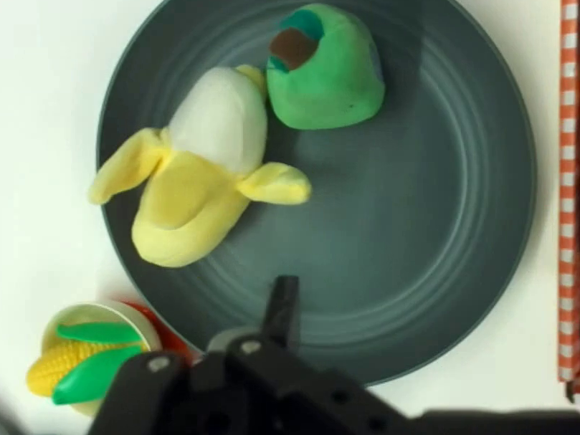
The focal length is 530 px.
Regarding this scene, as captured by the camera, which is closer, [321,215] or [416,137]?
[416,137]

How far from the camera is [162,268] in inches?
13.51

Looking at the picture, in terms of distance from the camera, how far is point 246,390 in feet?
0.358

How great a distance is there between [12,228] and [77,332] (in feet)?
0.349

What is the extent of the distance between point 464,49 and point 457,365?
196 mm

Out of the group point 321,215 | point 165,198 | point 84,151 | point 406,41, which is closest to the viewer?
point 165,198

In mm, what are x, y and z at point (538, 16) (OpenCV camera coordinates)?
(137, -111, 281)

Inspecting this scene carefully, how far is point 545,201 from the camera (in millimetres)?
300

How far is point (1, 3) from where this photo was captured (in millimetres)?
363

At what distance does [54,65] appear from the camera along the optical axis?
36.3 cm

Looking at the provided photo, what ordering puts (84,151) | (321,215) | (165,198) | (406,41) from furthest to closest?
(84,151)
(321,215)
(406,41)
(165,198)

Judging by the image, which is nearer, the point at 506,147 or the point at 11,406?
the point at 506,147

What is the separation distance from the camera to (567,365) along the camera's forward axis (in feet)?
0.720

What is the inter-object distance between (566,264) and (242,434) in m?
0.159

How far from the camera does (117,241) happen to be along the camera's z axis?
33.3 centimetres

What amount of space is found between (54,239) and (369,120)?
24.1 centimetres

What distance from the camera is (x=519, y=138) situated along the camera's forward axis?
274mm

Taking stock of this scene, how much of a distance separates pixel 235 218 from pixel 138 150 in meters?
0.062

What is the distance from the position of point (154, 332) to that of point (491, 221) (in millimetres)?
224

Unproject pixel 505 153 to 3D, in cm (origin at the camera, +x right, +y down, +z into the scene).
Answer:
(12.0, -3.6, 28.4)

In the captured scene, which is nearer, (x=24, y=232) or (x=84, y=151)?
(x=84, y=151)

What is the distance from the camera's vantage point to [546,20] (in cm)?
28.0

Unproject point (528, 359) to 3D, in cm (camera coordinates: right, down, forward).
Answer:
(15.1, 9.0, 32.1)
